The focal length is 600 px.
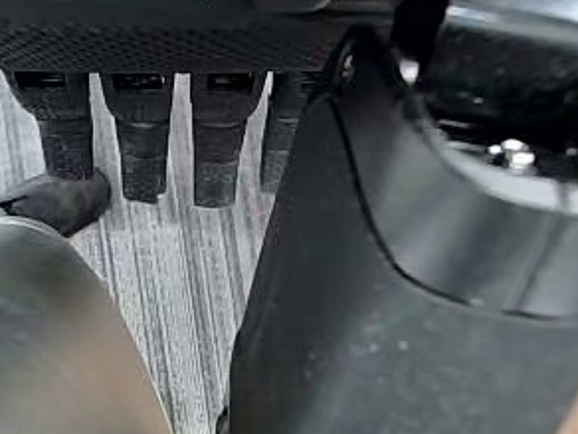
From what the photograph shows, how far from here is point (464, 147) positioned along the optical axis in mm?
63

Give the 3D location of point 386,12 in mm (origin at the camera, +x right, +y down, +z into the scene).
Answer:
(11, -24, 72)

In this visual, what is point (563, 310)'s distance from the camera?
0.053 metres

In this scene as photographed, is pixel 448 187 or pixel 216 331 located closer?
pixel 448 187

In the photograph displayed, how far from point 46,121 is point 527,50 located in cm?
11.8

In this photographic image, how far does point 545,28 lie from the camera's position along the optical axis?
5.7cm

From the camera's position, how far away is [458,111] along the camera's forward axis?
6.4cm

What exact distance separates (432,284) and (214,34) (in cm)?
4.9

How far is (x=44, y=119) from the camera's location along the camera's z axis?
140 millimetres

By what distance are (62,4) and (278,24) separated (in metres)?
0.034

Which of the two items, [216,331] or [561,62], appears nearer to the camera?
[561,62]

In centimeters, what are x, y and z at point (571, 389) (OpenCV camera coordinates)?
(2.4, 1.5, 5.9)

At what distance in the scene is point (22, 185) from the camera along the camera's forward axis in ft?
1.790

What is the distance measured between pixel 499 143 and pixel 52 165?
14.5cm

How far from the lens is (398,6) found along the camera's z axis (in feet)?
0.222

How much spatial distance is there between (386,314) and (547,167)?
0.022m

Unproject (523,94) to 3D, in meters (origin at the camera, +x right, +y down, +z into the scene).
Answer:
(0.022, -0.012, 0.061)

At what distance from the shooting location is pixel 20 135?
55.4 cm

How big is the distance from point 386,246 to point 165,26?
35 millimetres

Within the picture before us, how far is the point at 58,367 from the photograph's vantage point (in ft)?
0.270
